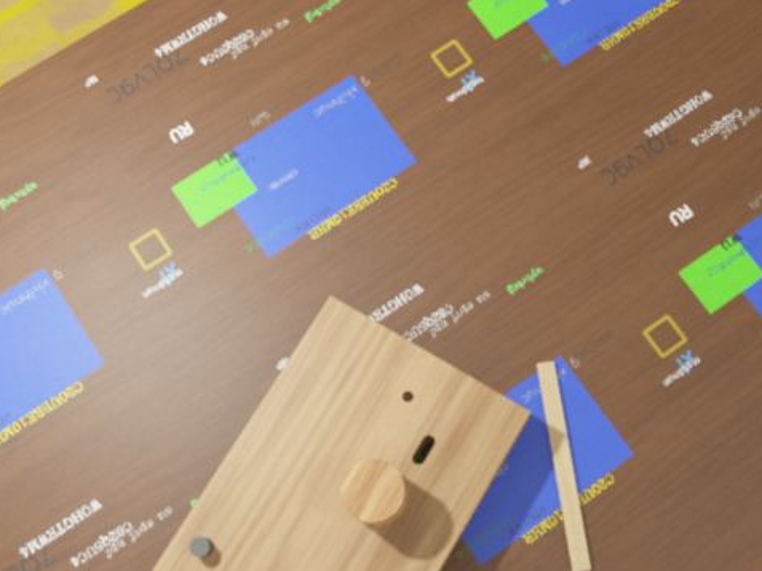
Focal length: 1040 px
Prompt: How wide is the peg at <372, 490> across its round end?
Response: 3.5 cm

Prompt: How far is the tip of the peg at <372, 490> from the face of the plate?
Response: 3.5 cm

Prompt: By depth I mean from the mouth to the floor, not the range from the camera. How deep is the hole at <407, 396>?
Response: 0.8 cm

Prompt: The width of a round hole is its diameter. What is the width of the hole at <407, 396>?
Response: 0.7 cm

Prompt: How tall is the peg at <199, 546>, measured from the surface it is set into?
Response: 1.0 cm

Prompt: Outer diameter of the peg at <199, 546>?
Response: 1.1 cm

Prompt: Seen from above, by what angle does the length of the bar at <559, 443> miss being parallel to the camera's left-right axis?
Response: 82°

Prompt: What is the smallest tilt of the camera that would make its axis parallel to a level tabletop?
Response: 73°

